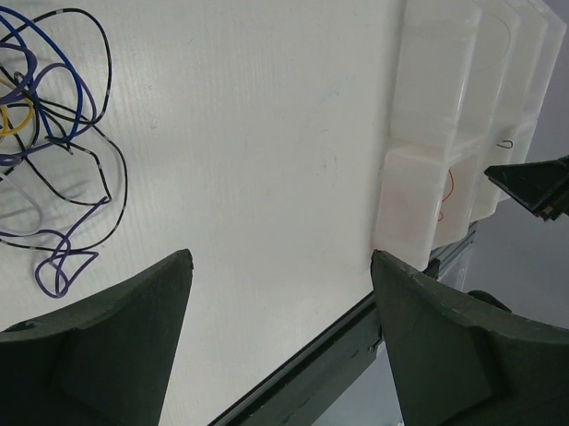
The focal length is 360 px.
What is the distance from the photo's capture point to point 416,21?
37.0cm

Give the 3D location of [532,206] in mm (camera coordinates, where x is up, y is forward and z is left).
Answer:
(8, 445, -308)

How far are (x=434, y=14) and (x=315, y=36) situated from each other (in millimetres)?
140

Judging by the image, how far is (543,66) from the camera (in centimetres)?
54.6

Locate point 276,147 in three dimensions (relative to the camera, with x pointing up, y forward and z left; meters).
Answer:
(0.056, 0.307, 0.007)

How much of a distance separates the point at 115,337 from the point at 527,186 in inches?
20.06

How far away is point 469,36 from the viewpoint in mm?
331

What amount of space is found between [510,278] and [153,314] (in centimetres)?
92.3

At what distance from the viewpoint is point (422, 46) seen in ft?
1.216

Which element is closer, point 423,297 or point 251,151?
point 423,297

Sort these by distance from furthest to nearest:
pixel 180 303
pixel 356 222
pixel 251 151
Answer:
pixel 356 222, pixel 251 151, pixel 180 303

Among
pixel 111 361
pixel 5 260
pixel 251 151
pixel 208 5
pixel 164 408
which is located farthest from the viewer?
pixel 164 408

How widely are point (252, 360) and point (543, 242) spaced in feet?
2.299

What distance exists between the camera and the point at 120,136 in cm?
21.4

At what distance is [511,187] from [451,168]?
0.254 ft

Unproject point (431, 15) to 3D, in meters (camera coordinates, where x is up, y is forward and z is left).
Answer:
(0.196, 0.356, -0.145)

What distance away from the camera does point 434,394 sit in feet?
0.289

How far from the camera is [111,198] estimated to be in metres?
0.215

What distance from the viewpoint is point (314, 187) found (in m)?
0.363

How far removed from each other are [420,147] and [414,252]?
0.125 meters

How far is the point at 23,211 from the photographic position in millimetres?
190

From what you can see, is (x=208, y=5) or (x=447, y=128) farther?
(x=447, y=128)

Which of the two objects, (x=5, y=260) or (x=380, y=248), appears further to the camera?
(x=380, y=248)
